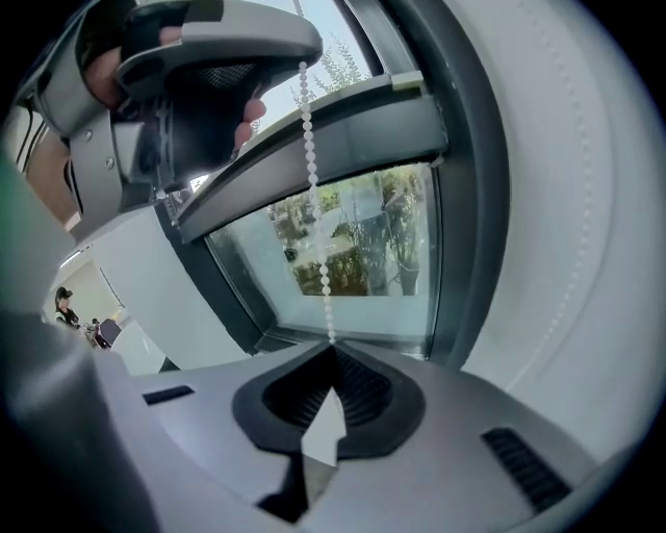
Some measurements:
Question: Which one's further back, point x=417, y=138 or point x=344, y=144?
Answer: Point x=344, y=144

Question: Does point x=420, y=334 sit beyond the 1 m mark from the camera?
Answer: No

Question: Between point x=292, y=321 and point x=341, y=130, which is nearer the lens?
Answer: Point x=341, y=130

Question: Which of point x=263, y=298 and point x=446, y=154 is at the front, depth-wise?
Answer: Point x=446, y=154

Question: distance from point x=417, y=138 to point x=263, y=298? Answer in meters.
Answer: ~0.806 m

